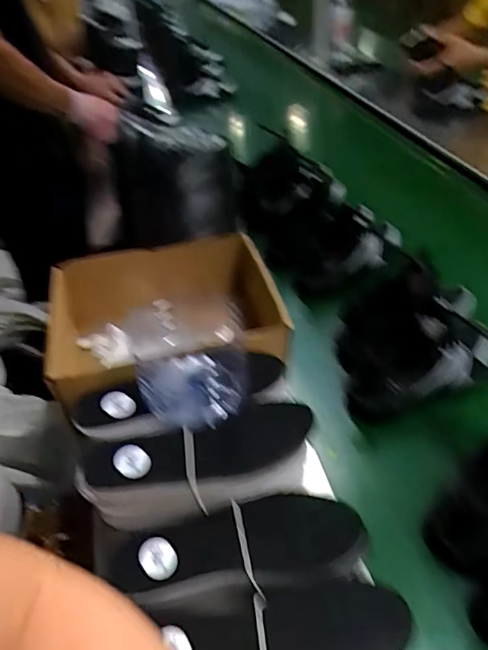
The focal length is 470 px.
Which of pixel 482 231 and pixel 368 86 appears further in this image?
pixel 368 86

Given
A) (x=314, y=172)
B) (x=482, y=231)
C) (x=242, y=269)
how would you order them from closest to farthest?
(x=242, y=269) → (x=314, y=172) → (x=482, y=231)

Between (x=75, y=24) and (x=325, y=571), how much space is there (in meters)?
1.431

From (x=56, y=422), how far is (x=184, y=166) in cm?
58.0

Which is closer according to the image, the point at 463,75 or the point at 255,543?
the point at 255,543

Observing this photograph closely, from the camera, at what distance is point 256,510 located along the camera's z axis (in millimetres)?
424

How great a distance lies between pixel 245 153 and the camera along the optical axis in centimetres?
94.0

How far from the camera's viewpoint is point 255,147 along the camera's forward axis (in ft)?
3.027

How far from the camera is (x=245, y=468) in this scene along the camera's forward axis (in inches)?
16.46

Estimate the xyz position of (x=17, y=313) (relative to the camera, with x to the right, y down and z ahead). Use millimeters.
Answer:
(-551, -29, 1156)

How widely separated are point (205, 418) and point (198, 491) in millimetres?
65

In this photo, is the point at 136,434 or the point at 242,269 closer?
the point at 136,434

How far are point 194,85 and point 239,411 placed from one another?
3.916 ft

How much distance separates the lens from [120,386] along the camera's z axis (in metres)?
0.478

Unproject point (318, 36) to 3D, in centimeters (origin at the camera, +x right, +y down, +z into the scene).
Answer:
(30.1, -117.1, 192.6)

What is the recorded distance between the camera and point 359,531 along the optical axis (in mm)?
397

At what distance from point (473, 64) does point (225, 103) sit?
621 mm

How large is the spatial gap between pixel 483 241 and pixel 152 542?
95.8 centimetres

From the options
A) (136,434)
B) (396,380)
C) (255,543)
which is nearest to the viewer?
(255,543)

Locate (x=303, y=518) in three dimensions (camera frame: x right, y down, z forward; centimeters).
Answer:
(5.2, 16.9, 41.5)

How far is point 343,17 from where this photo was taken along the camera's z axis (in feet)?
5.789

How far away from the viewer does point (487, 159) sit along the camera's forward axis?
1.492 meters

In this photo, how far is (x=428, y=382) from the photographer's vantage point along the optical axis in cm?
55.2
